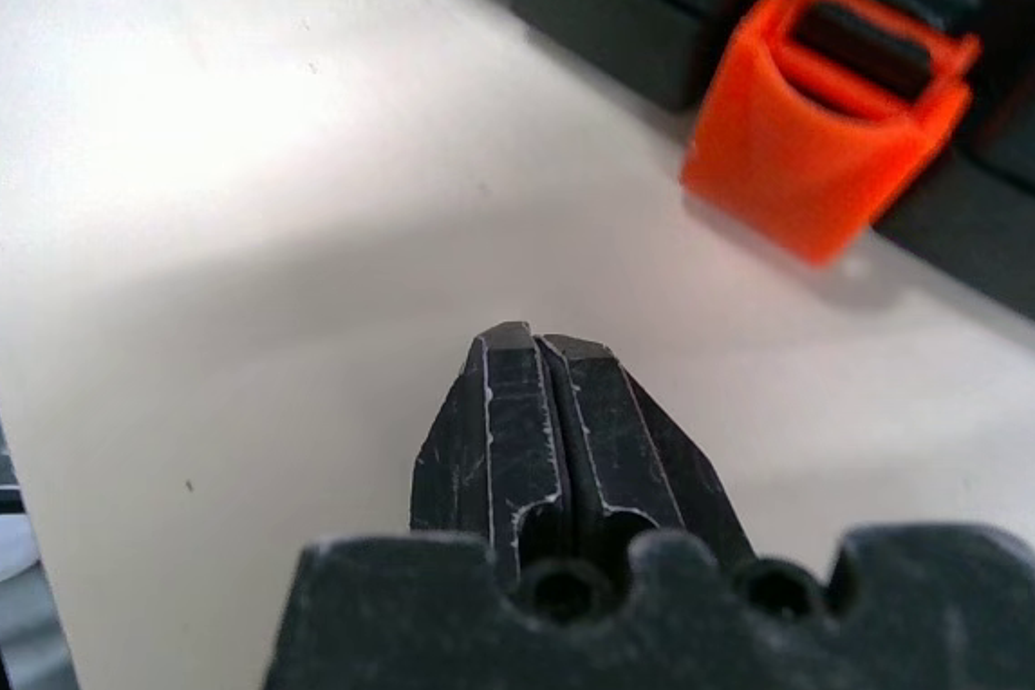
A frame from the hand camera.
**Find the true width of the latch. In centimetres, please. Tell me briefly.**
Around 2.9 centimeters across.

